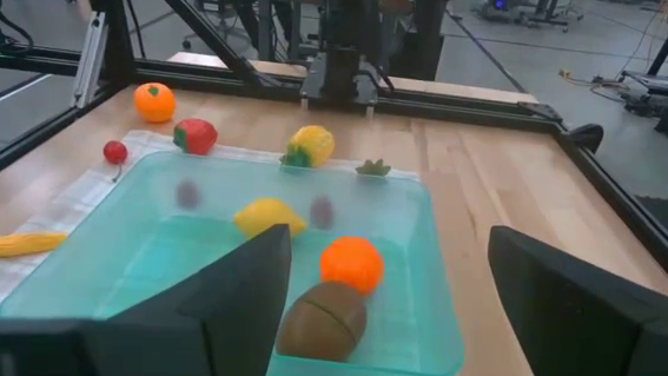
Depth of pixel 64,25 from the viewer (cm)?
The estimated depth of pixel 64,25 from the camera is 321.8 cm.
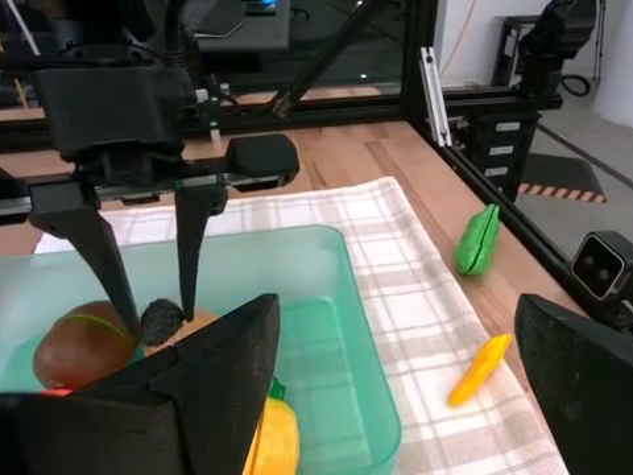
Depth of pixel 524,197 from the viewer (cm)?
The estimated depth of pixel 524,197 from the camera is 214.0 cm.
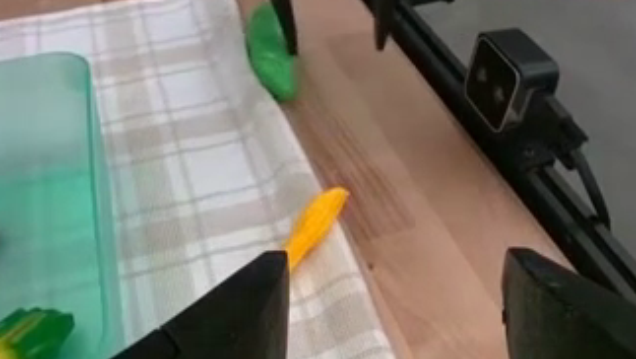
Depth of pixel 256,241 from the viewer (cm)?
The estimated depth of pixel 256,241 from the camera is 31.8 cm.
